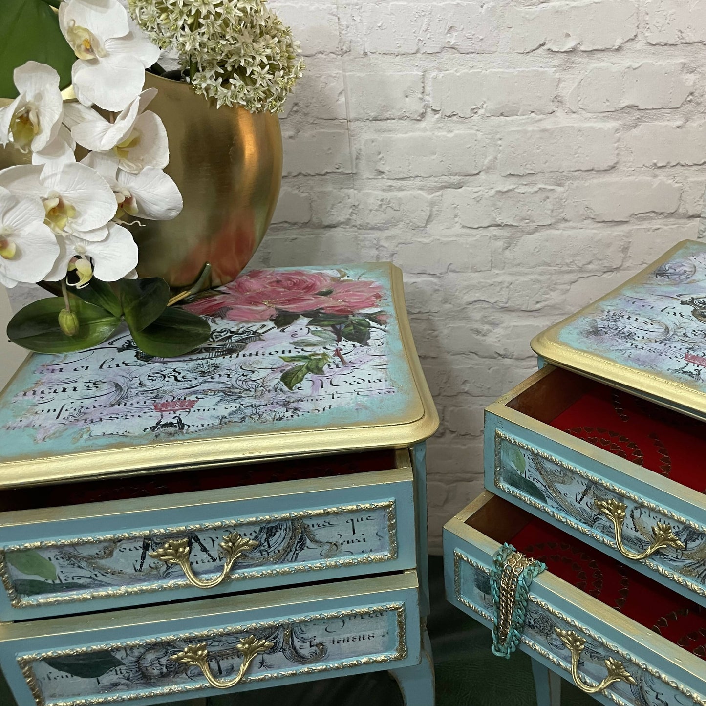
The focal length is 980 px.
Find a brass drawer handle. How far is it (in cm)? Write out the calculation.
Pixel: (185, 551)
Opposite edges: (150, 555), (258, 544)
Span in pixels = √((258 − 150)² + (555 − 544)²) = 109 px
Real span ≈ 9.4 cm
Distance from the camera = focal length × real span / span in pixels = 980 × 9.4 / 109 = 84.5 cm
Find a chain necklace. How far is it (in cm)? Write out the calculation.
Pixel: (510, 596)
Opposite edges: (504, 656), (513, 546)
Span in pixels = √((513 − 504)² + (656 − 546)²) = 110 px
Real span ≈ 10.1 cm
Distance from the camera = focal length × real span / span in pixels = 980 × 10.1 / 110 = 90.0 cm
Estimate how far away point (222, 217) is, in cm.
98.3
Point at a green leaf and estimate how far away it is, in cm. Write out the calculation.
Pixel: (49, 330)
Opposite edges: (7, 329), (118, 323)
Span in pixels = √((118 − 7)² + (329 − 323)²) = 111 px
Real span ≈ 10.9 cm
Distance from the camera = focal length × real span / span in pixels = 980 × 10.9 / 111 = 96.2 cm
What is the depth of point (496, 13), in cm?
113.1
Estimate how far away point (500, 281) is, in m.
1.30
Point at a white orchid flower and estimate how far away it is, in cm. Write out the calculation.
Pixel: (123, 133)
Opposite edges: (65, 117), (169, 146)
Span in pixels = √((169 − 65)² + (146 − 117)²) = 108 px
Real span ≈ 9.3 cm
Distance from the camera = focal length × real span / span in pixels = 980 × 9.3 / 108 = 84.4 cm
